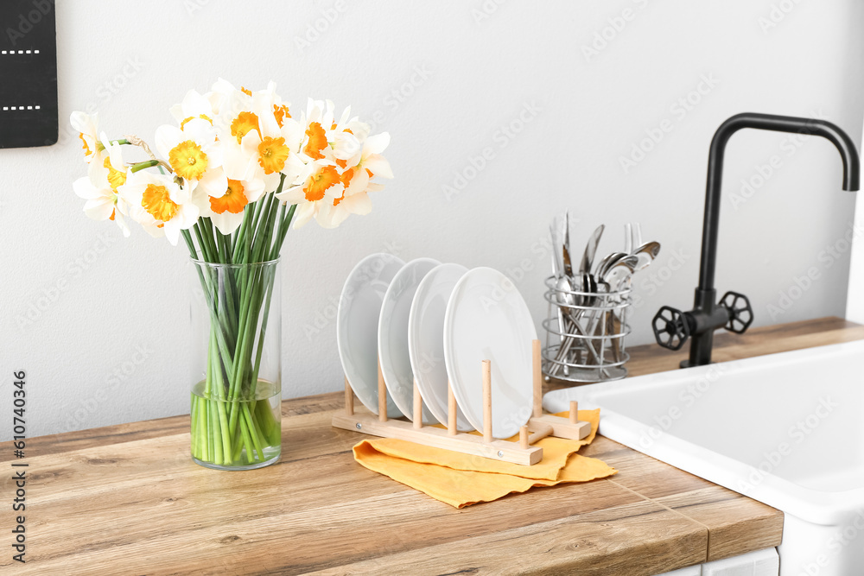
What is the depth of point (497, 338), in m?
2.38
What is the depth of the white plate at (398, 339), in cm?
238.7
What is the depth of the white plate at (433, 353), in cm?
236.4
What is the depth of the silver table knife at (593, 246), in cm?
258.9
